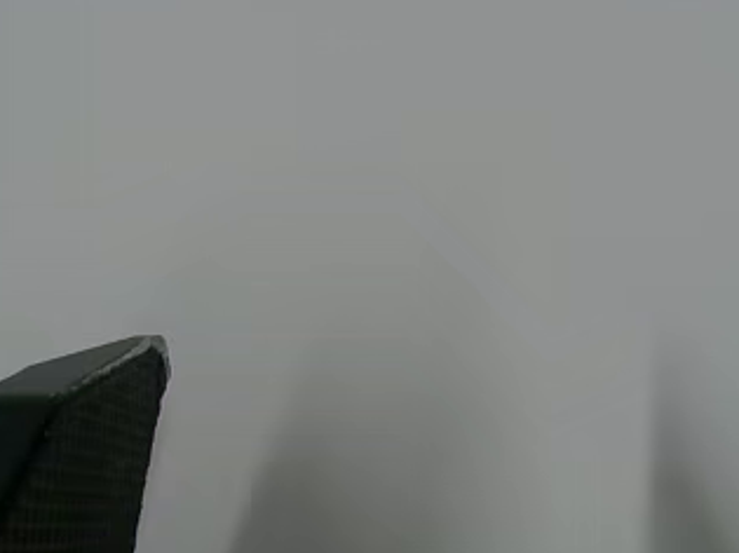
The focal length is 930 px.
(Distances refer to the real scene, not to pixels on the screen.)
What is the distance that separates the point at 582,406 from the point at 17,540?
0.09 metres

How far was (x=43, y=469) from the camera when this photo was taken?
6.9 centimetres

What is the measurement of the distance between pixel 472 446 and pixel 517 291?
1.07 inches

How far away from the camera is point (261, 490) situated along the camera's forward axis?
0.13 m

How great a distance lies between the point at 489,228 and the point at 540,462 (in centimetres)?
4.1

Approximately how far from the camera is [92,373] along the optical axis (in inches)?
3.24

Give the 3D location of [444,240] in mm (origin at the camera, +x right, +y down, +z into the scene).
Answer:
(12, -6, 152)

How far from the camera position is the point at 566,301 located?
0.480ft

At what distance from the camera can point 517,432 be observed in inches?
5.32

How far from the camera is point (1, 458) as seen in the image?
67mm

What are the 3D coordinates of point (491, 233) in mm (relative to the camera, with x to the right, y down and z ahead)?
(20, -7, 153)

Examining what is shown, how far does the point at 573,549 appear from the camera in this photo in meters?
0.13

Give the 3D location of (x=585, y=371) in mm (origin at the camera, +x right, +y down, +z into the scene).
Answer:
(33, 14, 140)

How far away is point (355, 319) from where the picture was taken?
14.3 cm

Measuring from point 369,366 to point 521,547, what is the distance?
0.03 meters

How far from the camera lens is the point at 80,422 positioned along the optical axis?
0.08 meters
